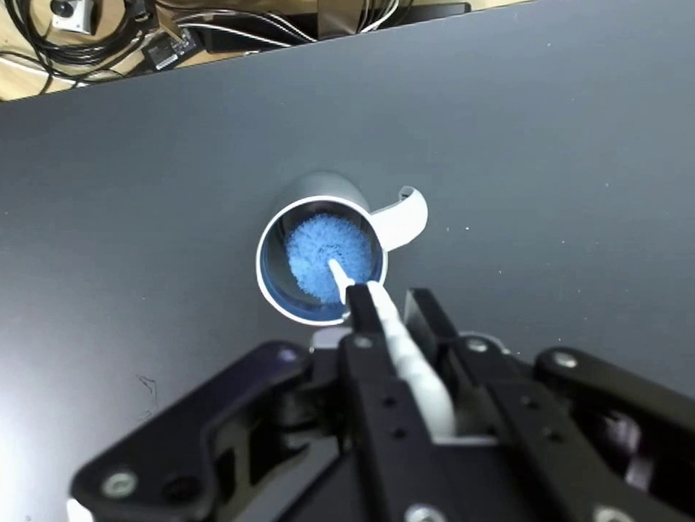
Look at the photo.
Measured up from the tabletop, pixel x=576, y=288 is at 0.0 inches.
